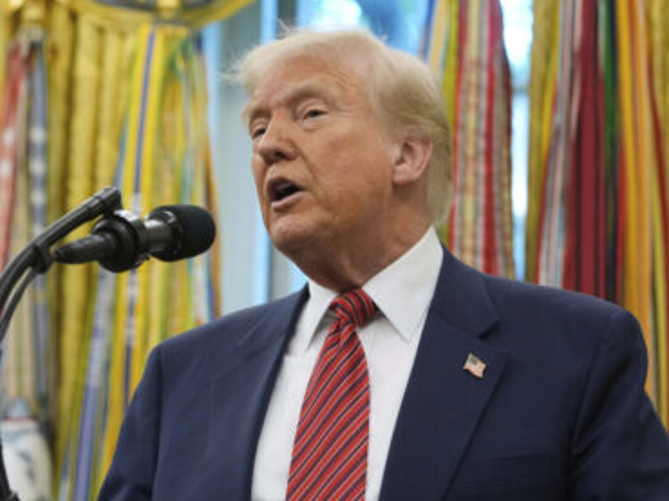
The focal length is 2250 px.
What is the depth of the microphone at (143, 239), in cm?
188.0
